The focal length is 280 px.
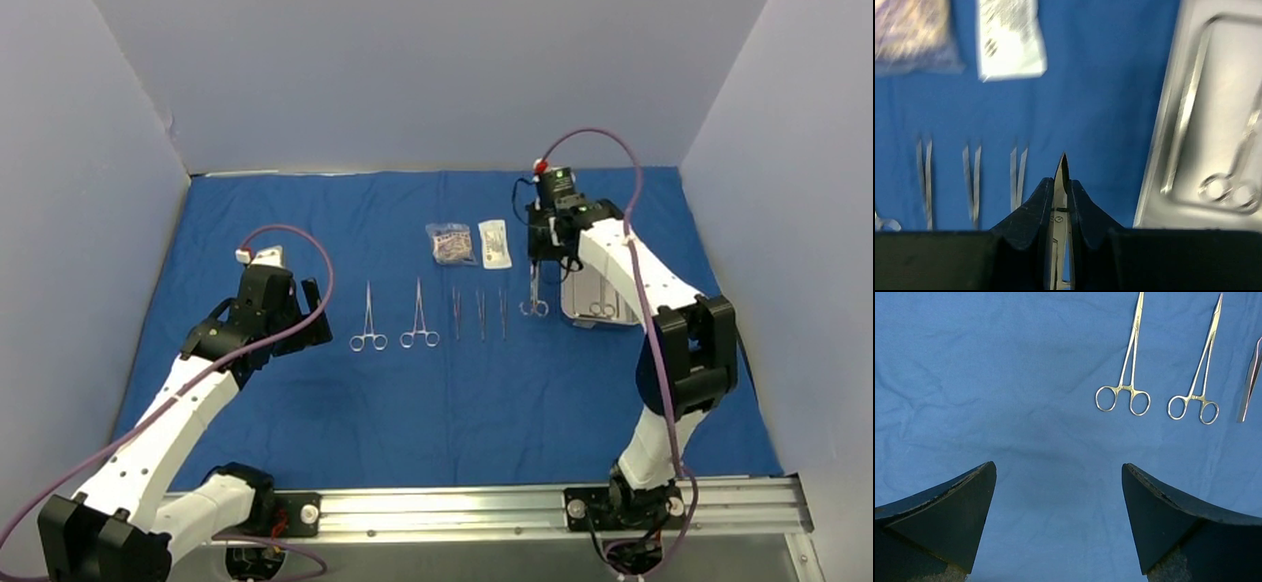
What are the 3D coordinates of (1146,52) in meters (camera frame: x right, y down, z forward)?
(0.067, -0.080, 0.244)

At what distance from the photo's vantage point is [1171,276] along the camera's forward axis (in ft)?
0.098

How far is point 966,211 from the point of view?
287 mm

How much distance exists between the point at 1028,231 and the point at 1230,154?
0.242 meters

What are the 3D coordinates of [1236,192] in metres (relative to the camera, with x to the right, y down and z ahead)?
(0.158, 0.045, 0.267)

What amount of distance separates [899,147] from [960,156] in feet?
0.210

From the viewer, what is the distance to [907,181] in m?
0.283

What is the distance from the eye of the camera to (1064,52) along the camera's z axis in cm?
24.7

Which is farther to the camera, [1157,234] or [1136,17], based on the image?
[1136,17]

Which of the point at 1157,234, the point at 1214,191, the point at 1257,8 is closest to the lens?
the point at 1157,234

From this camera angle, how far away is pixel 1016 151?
0.884 feet

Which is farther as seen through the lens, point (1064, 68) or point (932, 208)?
point (932, 208)

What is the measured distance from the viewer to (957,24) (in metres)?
0.245

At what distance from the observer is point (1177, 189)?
26.8 cm

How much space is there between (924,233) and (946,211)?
0.284 metres

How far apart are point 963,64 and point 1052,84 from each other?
8.3 centimetres

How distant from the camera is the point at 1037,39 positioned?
244 mm

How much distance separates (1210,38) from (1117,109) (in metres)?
0.097

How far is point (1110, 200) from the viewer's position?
0.276m

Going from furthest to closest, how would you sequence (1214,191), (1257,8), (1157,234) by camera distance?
(1214,191) > (1257,8) > (1157,234)

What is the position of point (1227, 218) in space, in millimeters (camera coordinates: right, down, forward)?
(153, 71, 273)

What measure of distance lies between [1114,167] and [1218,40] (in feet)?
0.462

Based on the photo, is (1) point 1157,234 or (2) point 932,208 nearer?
(1) point 1157,234
